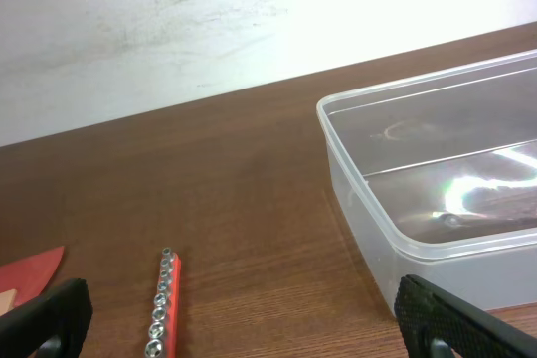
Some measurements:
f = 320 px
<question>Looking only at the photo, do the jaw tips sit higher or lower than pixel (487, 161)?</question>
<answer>lower</answer>
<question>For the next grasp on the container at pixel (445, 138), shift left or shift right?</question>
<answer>right</answer>
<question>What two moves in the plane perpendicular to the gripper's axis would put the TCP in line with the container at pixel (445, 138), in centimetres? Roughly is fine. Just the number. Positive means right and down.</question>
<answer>[20, 3]</answer>
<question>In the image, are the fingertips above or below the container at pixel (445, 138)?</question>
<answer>below</answer>
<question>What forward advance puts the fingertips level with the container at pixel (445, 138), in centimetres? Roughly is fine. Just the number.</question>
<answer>24</answer>
